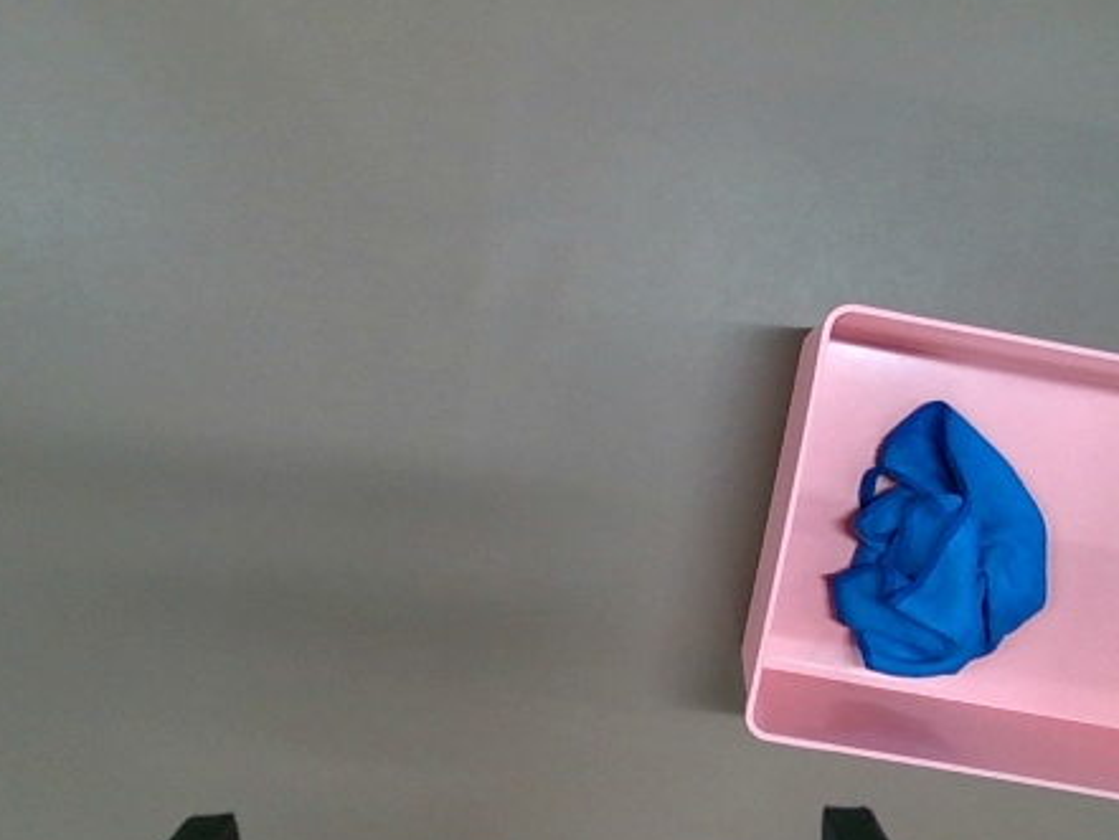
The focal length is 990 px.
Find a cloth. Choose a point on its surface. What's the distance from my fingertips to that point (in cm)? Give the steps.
Where the fingertips would meet: pixel (532, 828), depth ≈ 16.4 cm
Cloth: pixel (942, 579), depth ≈ 58.2 cm
Ahead = object depth − fingertip depth = 58.2 − 16.4 = 41.8 cm
Right of the fingertips ≈ 21.6 cm
Down from the fingertips ≈ 0.5 cm
Total distance = √(ahead² + right² + down²) = √(41.8² + 21.6² + 0.5²) = 47.1 cm
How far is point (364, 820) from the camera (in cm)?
66.5
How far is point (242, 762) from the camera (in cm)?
66.1
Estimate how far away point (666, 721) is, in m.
0.651
